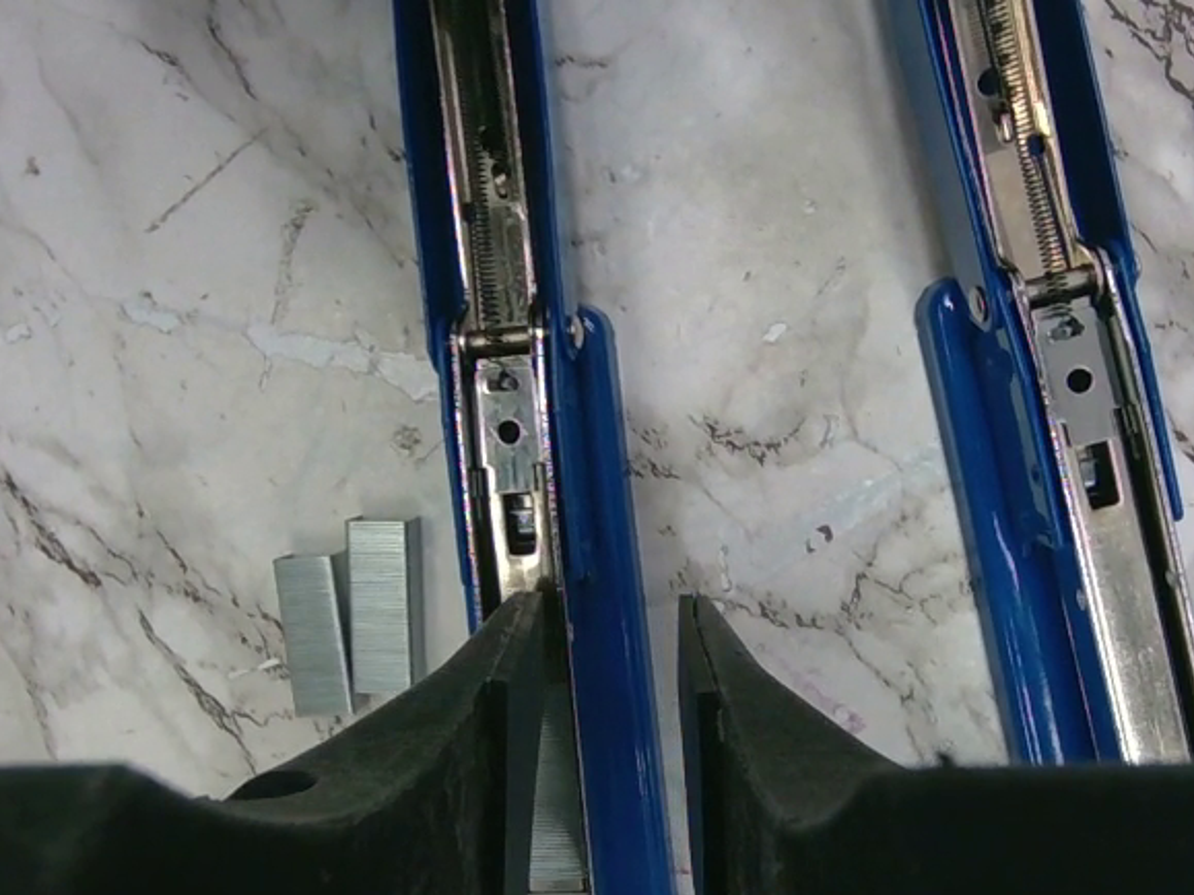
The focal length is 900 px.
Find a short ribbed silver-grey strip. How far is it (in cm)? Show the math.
Pixel: (306, 576)
Opposite edges: (308, 554), (319, 717)
Size in the image = sqrt((319 - 308)^2 + (717 - 554)^2) = 163 px
True size ≈ 3.5 cm
Distance = focal length * true size / size in the image = 900 * 3.5 / 163 = 19.3 cm
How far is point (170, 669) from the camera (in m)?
0.19
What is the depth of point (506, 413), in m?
0.15
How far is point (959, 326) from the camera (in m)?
0.16
